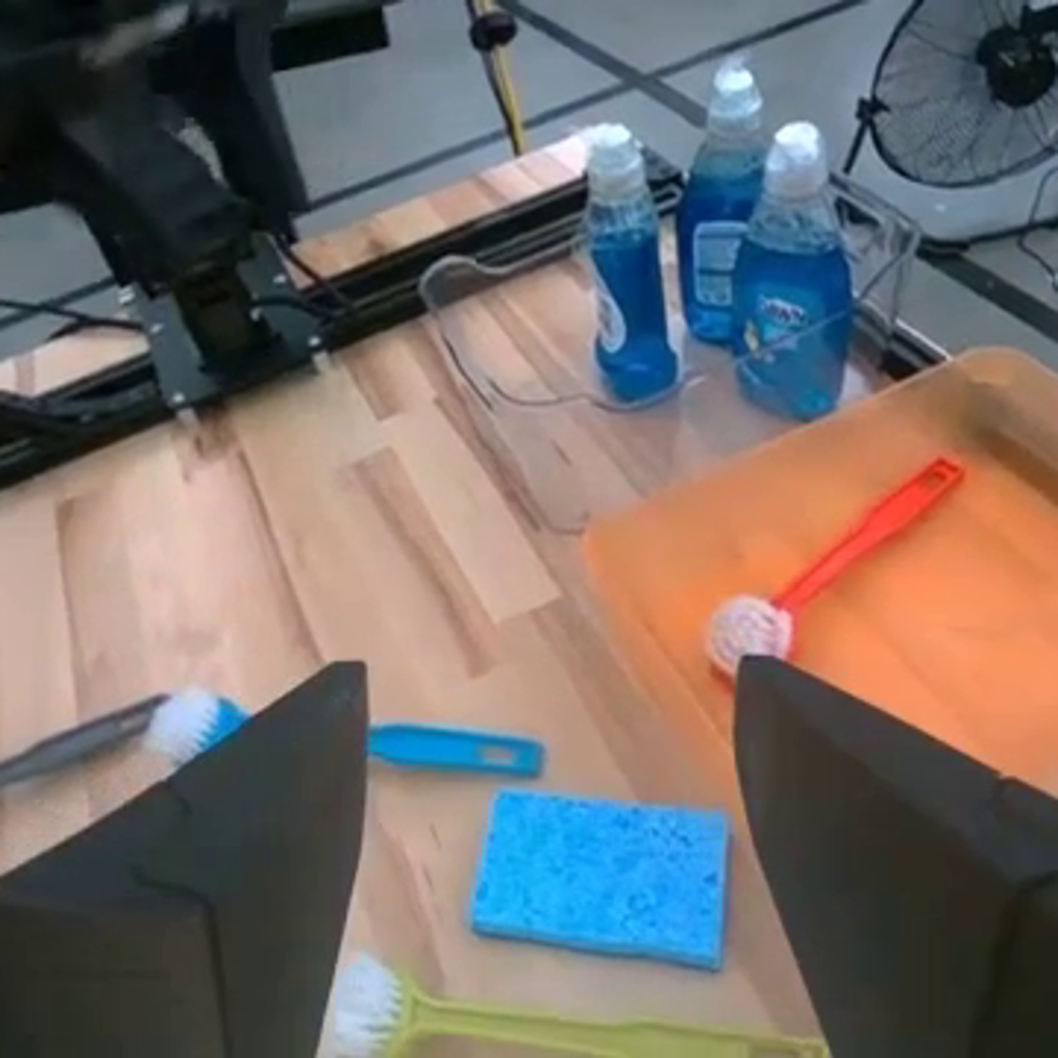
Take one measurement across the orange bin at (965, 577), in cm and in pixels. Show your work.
True span ≈ 19.8 cm
Opposite edges: (883, 393), (1049, 766)
Span in the image = √((1049 - 883)² + (766 - 393)²) = 408 px
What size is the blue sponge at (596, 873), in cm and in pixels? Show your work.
True span ≈ 10.2 cm
Opposite edges: (483, 857), (725, 892)
Span in the image = √((725 - 483)² + (892 - 857)²) = 245 px
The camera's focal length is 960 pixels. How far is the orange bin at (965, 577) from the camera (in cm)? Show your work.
Distance = focal length · true span / span in the image = 960 · 19.8 / 408 = 46.6 cm
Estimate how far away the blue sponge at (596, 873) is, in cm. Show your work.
Distance = focal length · true span / span in the image = 960 · 10.2 / 245 = 40.0 cm
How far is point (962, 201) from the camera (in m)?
2.120
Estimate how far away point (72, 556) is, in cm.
63.3
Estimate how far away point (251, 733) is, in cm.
8.2
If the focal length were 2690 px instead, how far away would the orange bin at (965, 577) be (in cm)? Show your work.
Distance = focal length · true span / span in the image = 2690 · 19.8 / 408 = 130.5 cm
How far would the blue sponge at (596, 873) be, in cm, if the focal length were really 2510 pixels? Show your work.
Distance = focal length · true span / span in the image = 2510 · 10.2 / 245 = 104.5 cm
